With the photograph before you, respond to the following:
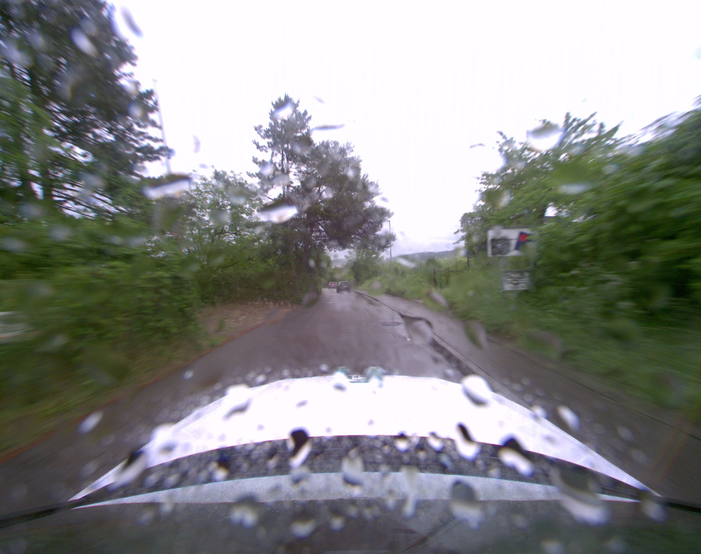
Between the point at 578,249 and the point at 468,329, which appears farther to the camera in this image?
the point at 468,329

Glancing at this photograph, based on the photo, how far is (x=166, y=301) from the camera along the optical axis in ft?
16.4

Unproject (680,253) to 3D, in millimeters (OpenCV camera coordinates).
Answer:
(4286, -286, 3459)

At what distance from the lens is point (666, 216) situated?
3.90 m

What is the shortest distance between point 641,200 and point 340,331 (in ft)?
21.2

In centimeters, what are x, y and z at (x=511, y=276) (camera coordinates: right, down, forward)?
(390, 3, 654)

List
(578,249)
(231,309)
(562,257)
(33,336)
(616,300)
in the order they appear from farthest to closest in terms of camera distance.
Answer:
(231,309) → (562,257) → (578,249) → (616,300) → (33,336)

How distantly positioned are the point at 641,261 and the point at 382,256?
4118cm

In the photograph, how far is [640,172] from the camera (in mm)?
3942

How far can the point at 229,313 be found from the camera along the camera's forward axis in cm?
1257

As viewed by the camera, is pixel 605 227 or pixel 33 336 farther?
pixel 605 227

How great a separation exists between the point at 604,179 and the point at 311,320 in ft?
27.8

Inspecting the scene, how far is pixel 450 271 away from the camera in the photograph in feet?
61.3

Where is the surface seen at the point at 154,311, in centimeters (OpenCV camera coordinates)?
(-360, 64, 469)

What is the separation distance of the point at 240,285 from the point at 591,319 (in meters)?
15.1

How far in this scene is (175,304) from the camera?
204 inches

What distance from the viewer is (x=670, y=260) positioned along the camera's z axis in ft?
12.0

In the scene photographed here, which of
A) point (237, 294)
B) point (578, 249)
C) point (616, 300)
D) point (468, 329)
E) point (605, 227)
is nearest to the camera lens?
point (616, 300)

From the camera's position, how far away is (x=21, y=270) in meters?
4.68

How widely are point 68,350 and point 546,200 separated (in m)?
10.8

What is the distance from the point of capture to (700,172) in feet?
12.6

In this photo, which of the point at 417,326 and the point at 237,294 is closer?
the point at 417,326

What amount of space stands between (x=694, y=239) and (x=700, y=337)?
1.22 m
